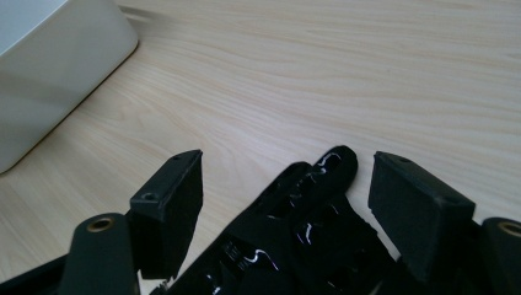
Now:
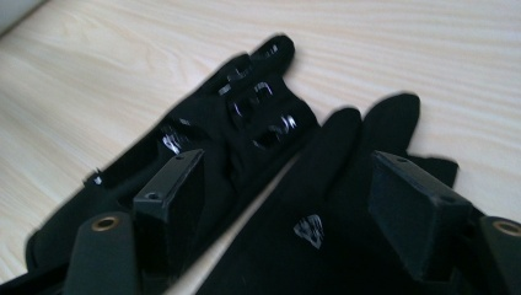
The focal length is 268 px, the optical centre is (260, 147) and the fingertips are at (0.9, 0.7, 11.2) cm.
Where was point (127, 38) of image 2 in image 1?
[180, 127]
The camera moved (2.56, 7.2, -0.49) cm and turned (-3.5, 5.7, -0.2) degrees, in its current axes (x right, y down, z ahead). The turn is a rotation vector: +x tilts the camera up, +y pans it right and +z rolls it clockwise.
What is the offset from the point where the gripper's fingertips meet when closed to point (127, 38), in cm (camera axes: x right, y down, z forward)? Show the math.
Match in image 1: (180, 127)
Lens distortion: small
Without the rotation = (180, 127) rotated by (3.5, -5.7, 0.2) degrees = (149, 109)
Parallax in y = 109 − 38 = 71 px
Pixels from centre = 109 − 147 = -38 px
Depth = (focal length × move down − pixels from centre × move ahead) ÷ parallax = (268 × 7.2 − (-38) × (-0.49)) ÷ 71 = (1929.6 − 18.62) ÷ 71 = 1910.98 ÷ 71 = 26.9 cm
Right of the camera ≈ -13.5 cm
Down from the camera ≈ -11.0 cm
Offset = (right, down, depth) − fingertips = (-13.5, -11.0, 26.9) − (0.9, 0.7, 11.2) = (-14.4, -11.7, 15.7) cm
Between the fingers? no
